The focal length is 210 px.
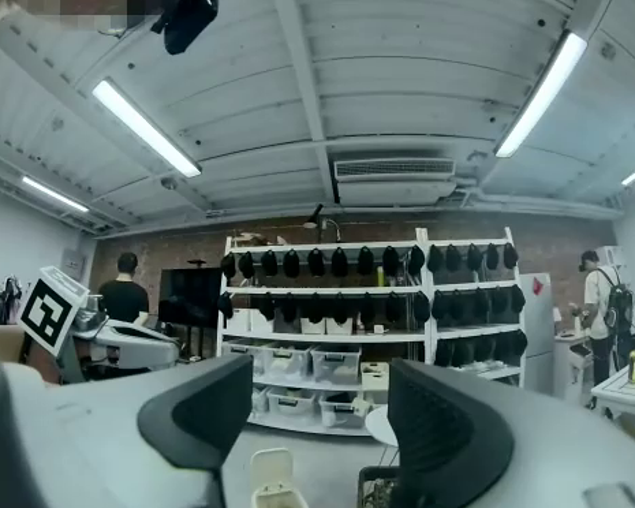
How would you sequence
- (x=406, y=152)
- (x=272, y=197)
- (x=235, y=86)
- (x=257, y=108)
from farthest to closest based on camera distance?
(x=272, y=197), (x=406, y=152), (x=257, y=108), (x=235, y=86)

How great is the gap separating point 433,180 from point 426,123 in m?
0.62

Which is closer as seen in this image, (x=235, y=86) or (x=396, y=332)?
(x=235, y=86)

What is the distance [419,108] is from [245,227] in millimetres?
2585

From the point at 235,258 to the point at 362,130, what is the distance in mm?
1816

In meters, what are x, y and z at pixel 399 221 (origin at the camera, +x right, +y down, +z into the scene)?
(1.060, -0.420, 2.548)

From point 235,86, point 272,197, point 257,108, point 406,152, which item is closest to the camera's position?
point 235,86

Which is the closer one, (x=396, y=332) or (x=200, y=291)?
(x=396, y=332)

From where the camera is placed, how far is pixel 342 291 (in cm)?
177.0

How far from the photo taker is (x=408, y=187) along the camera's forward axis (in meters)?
2.10

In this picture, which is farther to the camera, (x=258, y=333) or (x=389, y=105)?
(x=258, y=333)

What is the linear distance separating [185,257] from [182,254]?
0.09 m

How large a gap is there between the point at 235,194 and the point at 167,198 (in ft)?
4.13

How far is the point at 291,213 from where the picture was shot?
2792 millimetres

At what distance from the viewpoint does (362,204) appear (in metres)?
2.53

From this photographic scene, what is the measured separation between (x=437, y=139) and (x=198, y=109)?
221.2 cm

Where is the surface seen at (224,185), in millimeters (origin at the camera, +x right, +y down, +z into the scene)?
(-1300, -973, 2680)

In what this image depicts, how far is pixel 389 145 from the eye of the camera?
1937mm

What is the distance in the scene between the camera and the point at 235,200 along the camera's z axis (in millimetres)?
3082

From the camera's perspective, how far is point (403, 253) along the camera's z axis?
197.1cm

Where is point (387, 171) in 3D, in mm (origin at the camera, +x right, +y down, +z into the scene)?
(696, -833, 1934)

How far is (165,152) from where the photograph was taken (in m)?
1.47

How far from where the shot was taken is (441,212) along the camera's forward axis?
2.48 metres
